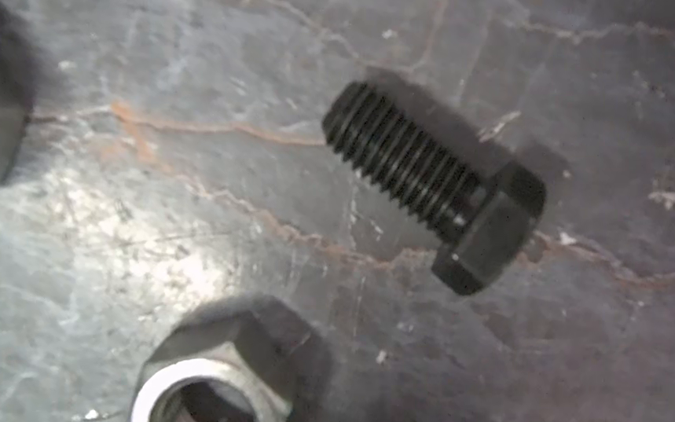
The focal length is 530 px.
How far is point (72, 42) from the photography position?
0.086 m

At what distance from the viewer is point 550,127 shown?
0.083m

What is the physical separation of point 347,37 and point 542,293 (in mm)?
52

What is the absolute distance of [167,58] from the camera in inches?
3.36

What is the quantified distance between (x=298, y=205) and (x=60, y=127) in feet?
0.127

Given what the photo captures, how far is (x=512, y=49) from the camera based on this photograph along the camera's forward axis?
3.19 inches

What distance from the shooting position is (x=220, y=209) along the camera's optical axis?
0.089 metres

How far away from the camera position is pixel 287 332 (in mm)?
93

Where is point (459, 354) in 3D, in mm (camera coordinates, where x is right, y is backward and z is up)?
(22, -91, -24)

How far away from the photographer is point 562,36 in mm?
80

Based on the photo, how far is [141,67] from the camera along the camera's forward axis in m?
0.086

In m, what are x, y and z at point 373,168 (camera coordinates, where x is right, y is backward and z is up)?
(0.006, -0.076, 0.006)

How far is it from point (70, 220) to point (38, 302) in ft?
0.049

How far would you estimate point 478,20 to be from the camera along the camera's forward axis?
81mm

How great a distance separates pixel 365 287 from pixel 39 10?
0.064 metres

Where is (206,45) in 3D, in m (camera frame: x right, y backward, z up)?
(-0.020, -0.084, 0.024)

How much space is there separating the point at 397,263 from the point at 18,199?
0.204 feet
